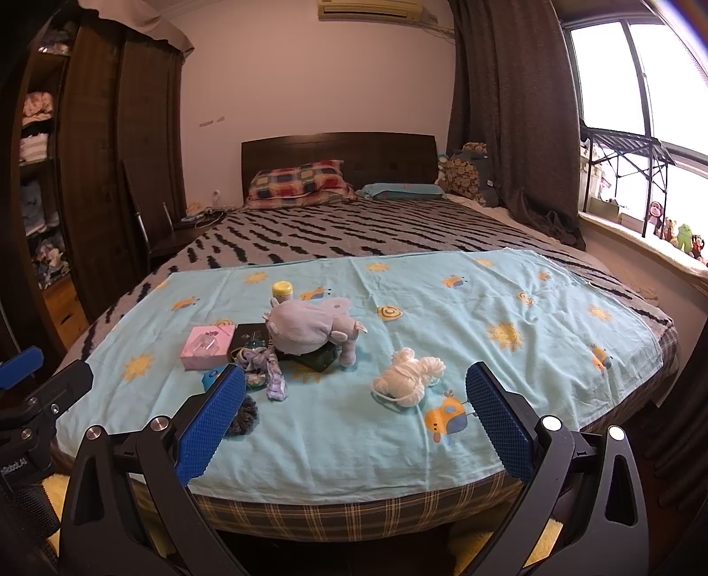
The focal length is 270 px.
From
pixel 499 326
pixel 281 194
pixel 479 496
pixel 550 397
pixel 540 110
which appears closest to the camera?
pixel 479 496

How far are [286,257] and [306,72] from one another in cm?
173.4

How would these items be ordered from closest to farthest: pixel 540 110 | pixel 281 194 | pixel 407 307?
pixel 407 307, pixel 540 110, pixel 281 194

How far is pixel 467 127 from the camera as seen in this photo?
1.709m

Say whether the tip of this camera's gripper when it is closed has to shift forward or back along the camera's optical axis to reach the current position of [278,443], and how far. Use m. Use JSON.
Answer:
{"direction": "forward", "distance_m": 0.101}

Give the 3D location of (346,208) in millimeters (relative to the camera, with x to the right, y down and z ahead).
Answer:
(-32, -428, 1369)

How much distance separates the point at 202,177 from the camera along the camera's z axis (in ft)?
5.768

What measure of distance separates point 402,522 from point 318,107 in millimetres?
2179

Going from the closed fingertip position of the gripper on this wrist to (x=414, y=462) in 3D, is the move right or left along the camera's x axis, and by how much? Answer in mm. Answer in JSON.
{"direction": "right", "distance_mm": 56}

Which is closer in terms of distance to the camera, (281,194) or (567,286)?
(567,286)

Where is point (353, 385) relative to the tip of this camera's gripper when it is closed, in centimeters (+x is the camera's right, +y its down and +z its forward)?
(-0.1, 7.1, 17.3)

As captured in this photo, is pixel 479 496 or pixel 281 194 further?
pixel 281 194

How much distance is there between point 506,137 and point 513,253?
3.053 ft

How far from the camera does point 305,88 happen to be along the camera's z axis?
1.584m

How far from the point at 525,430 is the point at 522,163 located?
1.522 metres

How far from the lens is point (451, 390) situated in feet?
0.902

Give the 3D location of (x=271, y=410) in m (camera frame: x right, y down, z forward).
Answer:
(-0.090, 0.129, 0.269)

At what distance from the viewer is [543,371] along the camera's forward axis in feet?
0.900

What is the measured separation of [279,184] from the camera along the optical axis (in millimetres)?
1549

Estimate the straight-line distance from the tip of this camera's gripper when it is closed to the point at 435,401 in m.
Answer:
0.180

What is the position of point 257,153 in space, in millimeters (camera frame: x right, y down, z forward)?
(-690, -1001, 1713)

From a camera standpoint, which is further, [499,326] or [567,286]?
[567,286]

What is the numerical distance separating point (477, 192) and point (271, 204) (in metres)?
1.297

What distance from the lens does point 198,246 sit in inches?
36.01

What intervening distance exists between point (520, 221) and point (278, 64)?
1977mm

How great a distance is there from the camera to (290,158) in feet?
5.763

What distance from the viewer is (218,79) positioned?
4.714 feet
